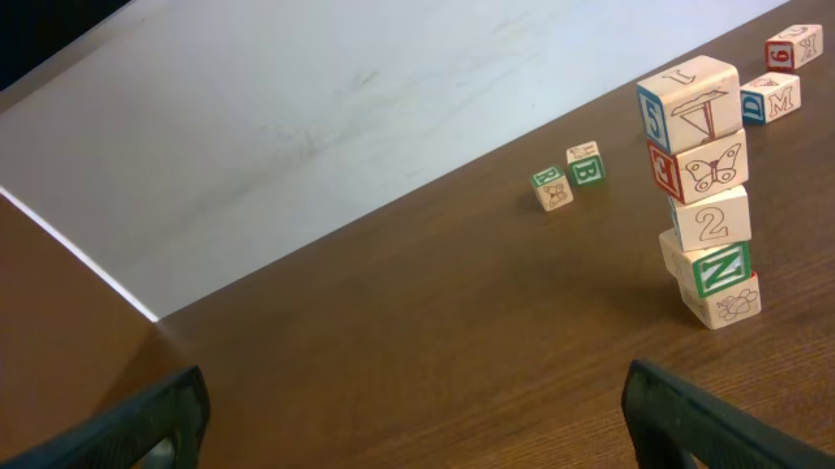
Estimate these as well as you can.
Prompt: For alignment with the pale block at (688, 97), how should the TCP move sideways and vertically in the tool frame? Give it in cm.
Response: 11.7 centimeters to the right and 4.6 centimeters up.

Prompt: the depth at the pale block at (688, 97)? Give it in cm.
Response: Roughly 18.2 centimeters.

